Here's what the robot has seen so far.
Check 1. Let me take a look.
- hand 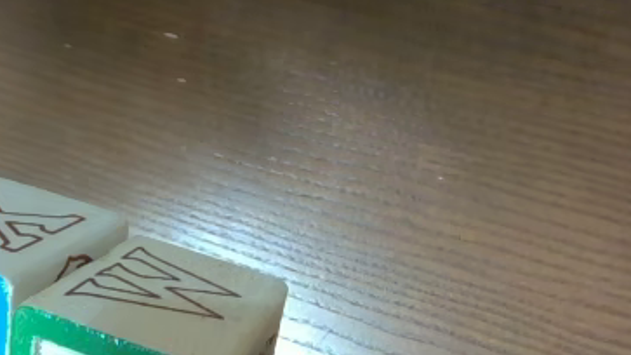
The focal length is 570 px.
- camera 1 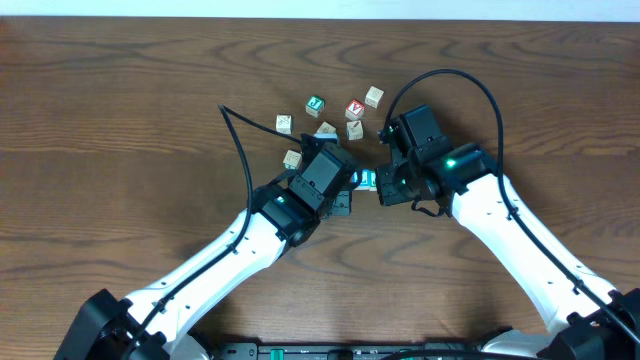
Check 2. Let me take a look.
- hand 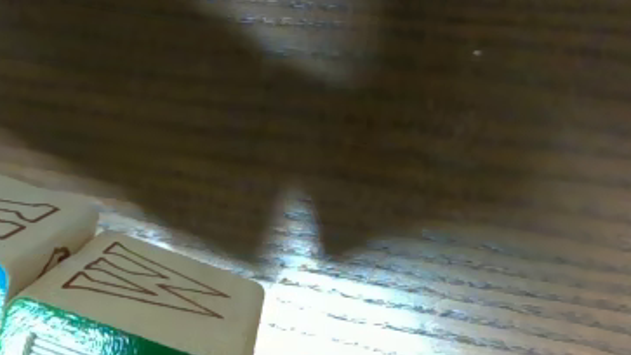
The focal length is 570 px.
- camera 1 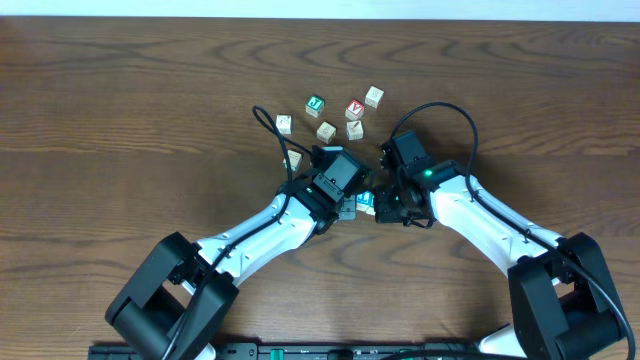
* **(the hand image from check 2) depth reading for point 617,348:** 111 mm
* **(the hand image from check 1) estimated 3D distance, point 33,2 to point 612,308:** 253 mm
